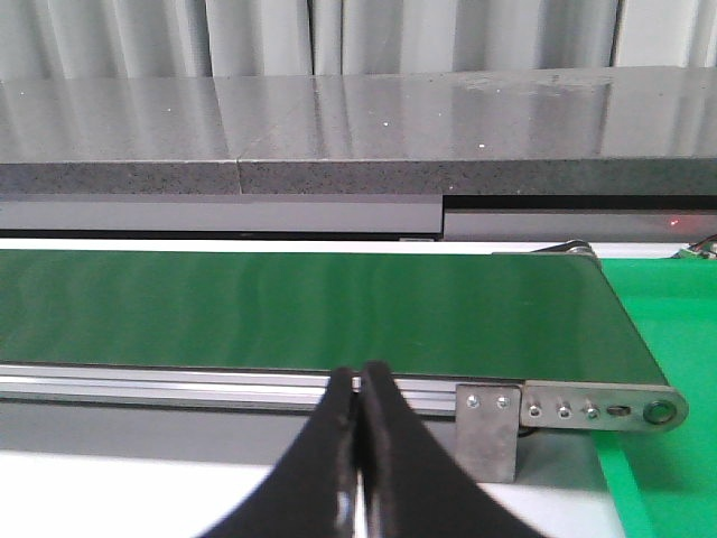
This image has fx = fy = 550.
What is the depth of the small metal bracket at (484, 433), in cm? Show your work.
Physical size ≈ 3.2 cm
Endpoints: (456, 433), (517, 433)
Size in the image = 517 - 456 = 61 px
Depth = focal length · physical size / size in the image = 550 · 3.2 / 61 = 28.9 cm
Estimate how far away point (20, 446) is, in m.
0.363
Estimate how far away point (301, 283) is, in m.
0.399
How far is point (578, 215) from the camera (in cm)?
58.0
